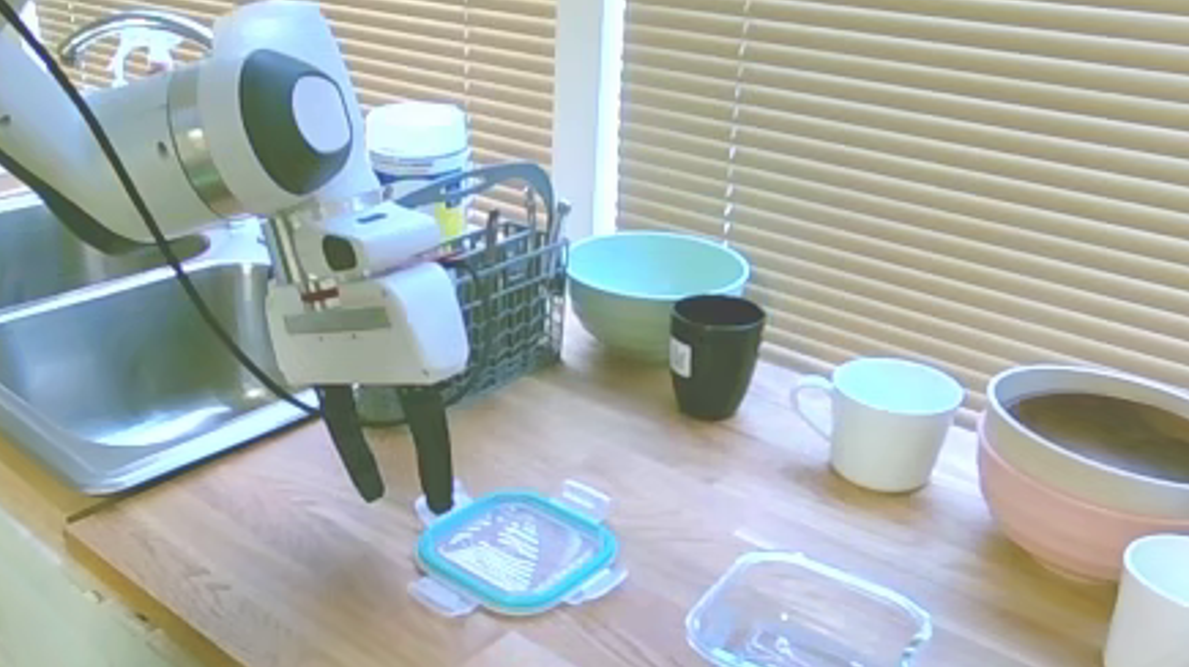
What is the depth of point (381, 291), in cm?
67.6
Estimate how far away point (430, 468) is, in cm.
74.4
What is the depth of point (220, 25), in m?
0.675
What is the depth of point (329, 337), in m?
0.762
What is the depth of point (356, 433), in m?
0.811
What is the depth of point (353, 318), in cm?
73.2
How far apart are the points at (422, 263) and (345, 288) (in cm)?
5.5
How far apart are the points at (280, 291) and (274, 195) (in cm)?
17.6
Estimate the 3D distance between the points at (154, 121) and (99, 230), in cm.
8.1
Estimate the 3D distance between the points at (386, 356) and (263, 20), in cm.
22.1
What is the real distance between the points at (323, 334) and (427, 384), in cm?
9.8
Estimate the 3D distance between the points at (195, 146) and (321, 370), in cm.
22.2
